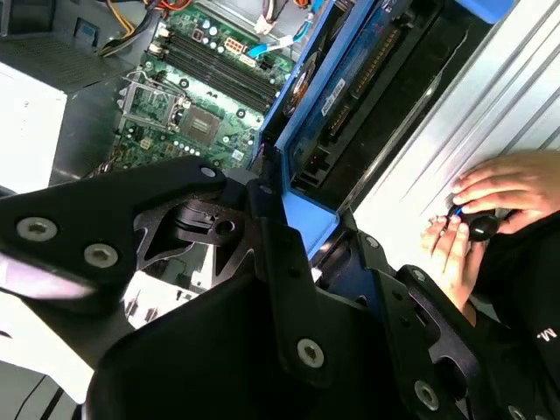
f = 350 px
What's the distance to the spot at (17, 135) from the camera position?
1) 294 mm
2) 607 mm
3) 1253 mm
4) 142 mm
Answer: 1
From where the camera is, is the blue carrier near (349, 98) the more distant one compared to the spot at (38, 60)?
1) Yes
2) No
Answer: 2
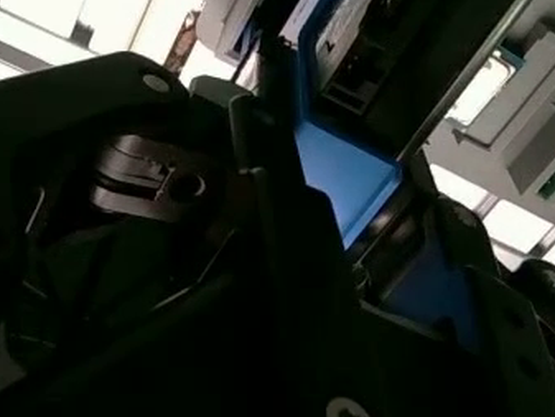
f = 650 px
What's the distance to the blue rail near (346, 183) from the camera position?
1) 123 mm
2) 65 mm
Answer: 1
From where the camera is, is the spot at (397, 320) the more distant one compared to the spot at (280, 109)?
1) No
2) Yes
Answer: 1
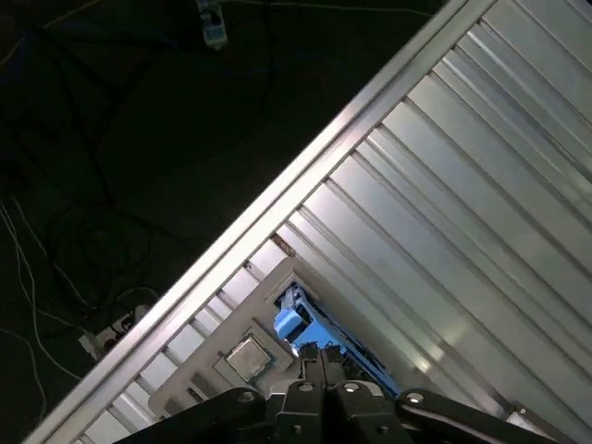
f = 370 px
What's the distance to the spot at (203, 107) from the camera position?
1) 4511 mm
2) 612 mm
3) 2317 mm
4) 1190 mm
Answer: 4
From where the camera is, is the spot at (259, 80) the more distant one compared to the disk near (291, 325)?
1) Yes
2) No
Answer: 1
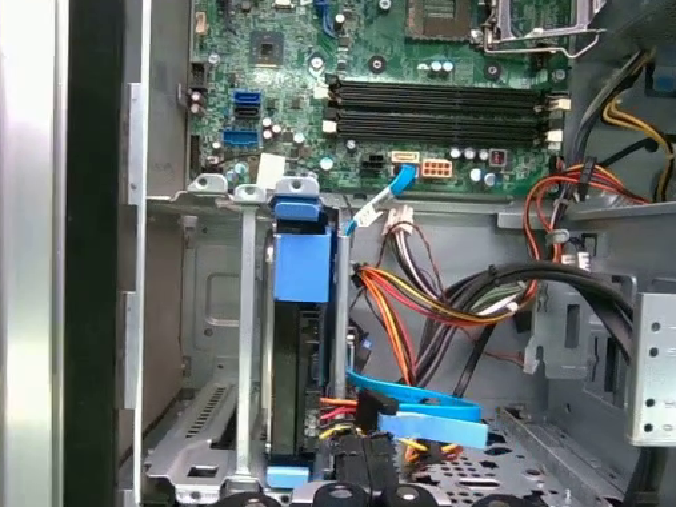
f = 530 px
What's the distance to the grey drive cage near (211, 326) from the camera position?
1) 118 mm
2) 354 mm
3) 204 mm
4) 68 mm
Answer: 2
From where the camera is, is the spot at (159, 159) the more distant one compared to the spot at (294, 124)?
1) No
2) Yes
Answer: 1
